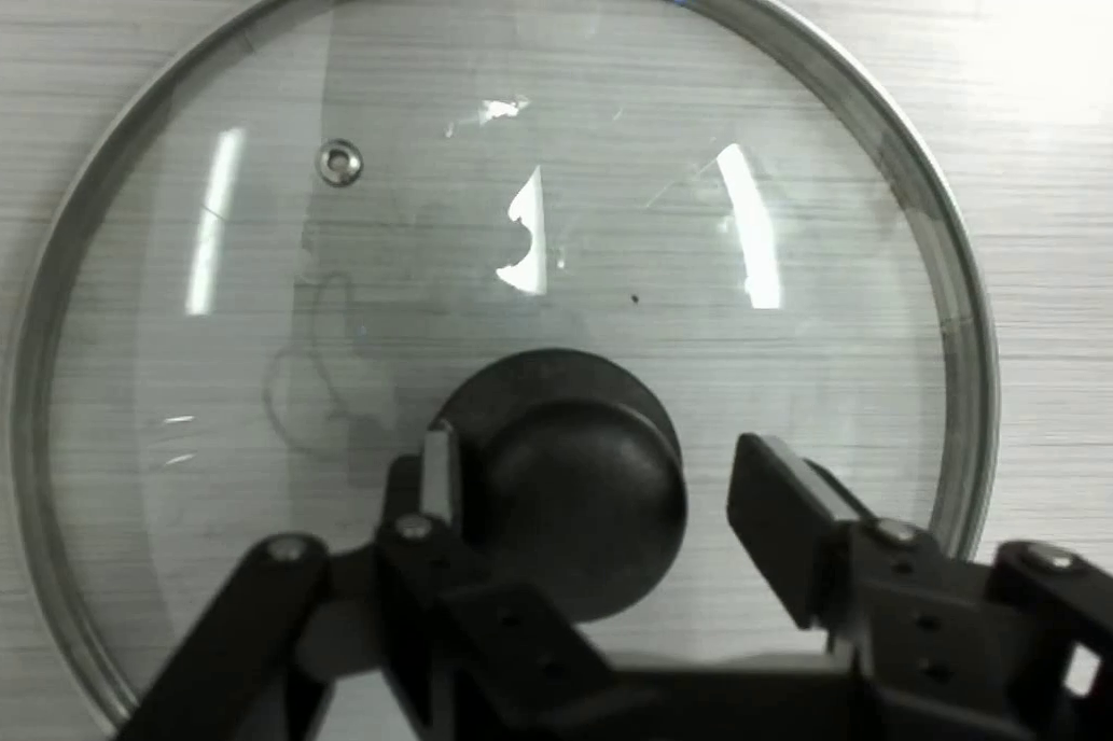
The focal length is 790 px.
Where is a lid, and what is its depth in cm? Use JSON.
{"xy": [414, 186], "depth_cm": 20.3}
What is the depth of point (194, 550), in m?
0.21
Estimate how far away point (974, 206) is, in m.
0.22
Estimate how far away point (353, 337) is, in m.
0.21
